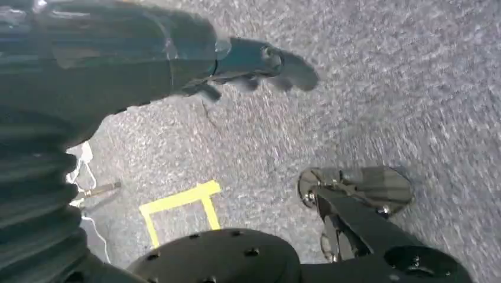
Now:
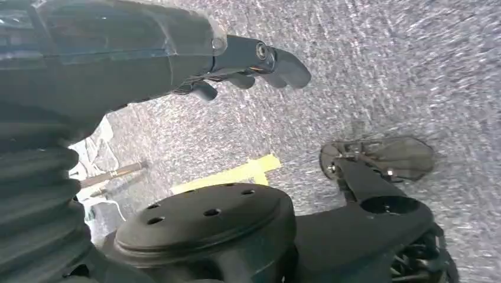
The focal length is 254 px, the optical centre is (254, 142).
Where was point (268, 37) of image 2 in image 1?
hidden
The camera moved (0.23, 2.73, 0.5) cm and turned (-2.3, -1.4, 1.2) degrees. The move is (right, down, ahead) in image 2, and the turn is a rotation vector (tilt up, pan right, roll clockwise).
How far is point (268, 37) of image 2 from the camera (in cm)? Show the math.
Same point in image 1: hidden, so can't triangulate
Depth by eye ≈ 44.8 cm
